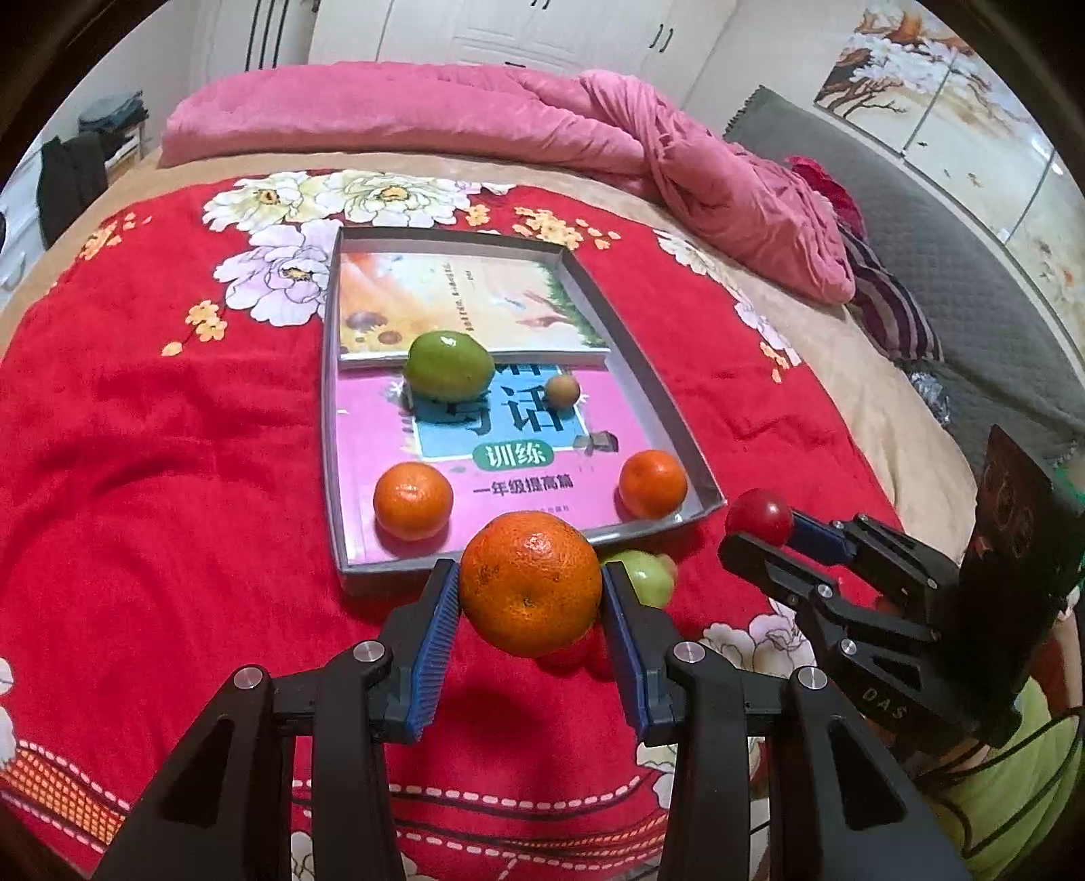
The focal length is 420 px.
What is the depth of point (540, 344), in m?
0.299
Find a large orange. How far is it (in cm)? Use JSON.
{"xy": [653, 484], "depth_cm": 23.1}
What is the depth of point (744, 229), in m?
0.593
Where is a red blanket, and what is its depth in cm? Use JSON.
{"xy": [228, 530], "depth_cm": 17.0}
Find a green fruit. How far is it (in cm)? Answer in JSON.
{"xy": [446, 368], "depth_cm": 22.8}
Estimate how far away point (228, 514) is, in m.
0.176
